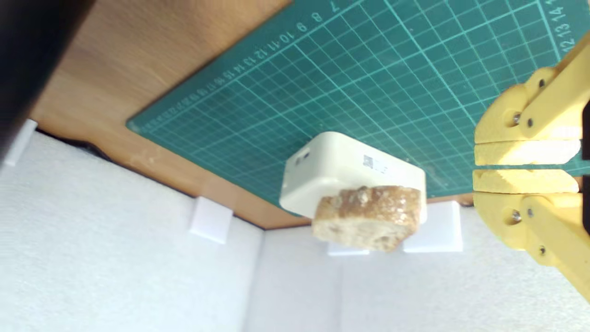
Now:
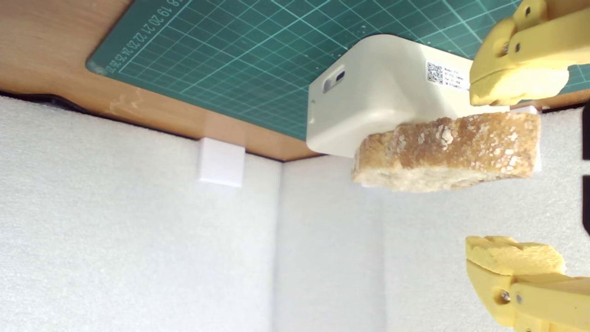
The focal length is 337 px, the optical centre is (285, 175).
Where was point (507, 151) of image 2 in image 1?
[398, 209]
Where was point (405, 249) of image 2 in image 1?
[357, 312]
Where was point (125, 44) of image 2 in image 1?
[161, 113]
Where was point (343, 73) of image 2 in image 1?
[308, 153]
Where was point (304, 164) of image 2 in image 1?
[282, 233]
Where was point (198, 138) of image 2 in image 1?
[195, 196]
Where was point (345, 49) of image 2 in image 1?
[310, 137]
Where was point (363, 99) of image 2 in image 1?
[317, 170]
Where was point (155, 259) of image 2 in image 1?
[136, 294]
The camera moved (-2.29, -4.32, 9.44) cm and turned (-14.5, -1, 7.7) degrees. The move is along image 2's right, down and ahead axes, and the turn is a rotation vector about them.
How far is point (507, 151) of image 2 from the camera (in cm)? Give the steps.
In image 1: (398, 209)
Lens distortion: small
With the camera's turn undone = (398, 209) rotated by (14.5, 1, -7.7) degrees = (404, 107)
Parallax in x = 404 − 507 = -103 px
Pixels from centre = 404 − 285 = 119 px
Depth = (focal length × move right − pixels from centre × move ahead) ÷ parallax = (337 × (-2.29) − 119 × 9.44) ÷ (-103) = (-771.73 − 1123.36) ÷ (-103) = -1895.09 ÷ (-103) = 18.4 cm
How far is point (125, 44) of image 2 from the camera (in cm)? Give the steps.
In image 1: (161, 113)
Lens distortion: small
With the camera's turn undone = (161, 113) rotated by (14.5, 1, -7.7) degrees = (145, 38)
Parallax in x = 145 − 125 = 20 px
Pixels from centre = 145 − 285 = -140 px
Depth = (focal length × move right − pixels from centre × move ahead) ÷ parallax = (337 × (-2.29) − (-140) × 9.44) ÷ 20 = (-771.73 − (-1321.6)) ÷ 20 = 549.87 ÷ 20 = 27.5 cm
